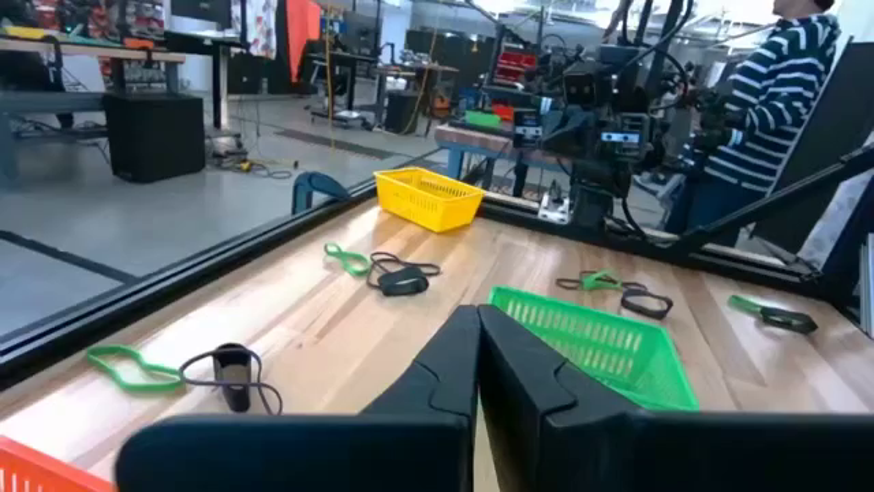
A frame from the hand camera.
depth reading for the green basket at (x=617, y=347) - 38.4 cm
end-effector offset to the orange basket at (x=34, y=472) - 17.8 cm left, 9.4 cm down, 4.3 cm forward
offset from gripper axis to the green basket at (x=617, y=347) - 14.4 cm right, 15.6 cm down
